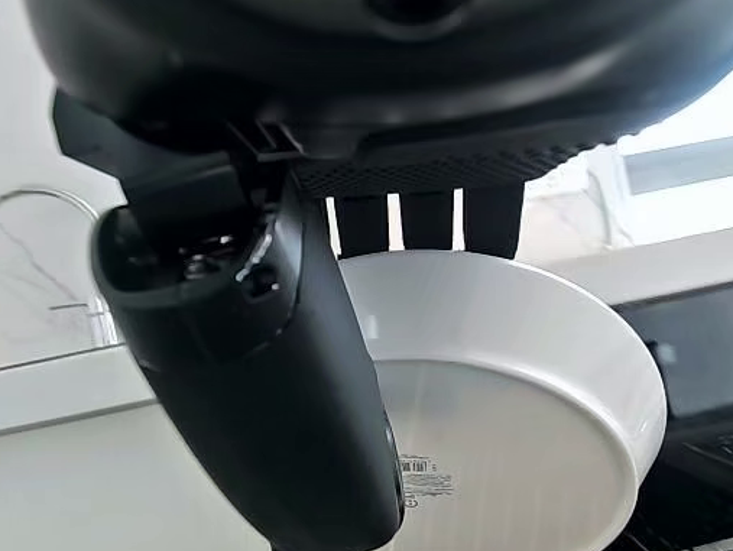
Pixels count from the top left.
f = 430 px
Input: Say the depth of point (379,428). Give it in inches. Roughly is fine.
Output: 3 in
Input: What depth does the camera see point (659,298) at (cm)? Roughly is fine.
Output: 31 cm
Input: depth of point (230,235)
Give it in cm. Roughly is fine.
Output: 6 cm
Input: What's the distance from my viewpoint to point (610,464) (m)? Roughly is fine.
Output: 0.13 m
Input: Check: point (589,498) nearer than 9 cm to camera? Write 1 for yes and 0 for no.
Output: 0
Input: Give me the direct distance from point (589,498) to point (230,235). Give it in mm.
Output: 147 mm
